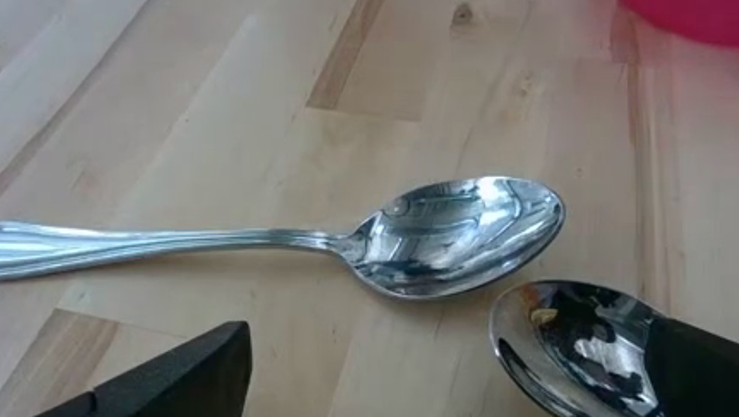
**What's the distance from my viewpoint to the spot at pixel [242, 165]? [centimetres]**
It's 19.7 cm away.

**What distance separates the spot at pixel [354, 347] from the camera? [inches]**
Somewhere near 5.9 in.

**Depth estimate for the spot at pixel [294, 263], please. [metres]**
0.170 m from the camera.

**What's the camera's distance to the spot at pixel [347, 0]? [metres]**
Roughly 0.255 m from the viewpoint.

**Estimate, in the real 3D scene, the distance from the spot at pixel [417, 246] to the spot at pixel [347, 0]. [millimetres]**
About 146 mm apart.

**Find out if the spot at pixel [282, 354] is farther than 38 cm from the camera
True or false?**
False

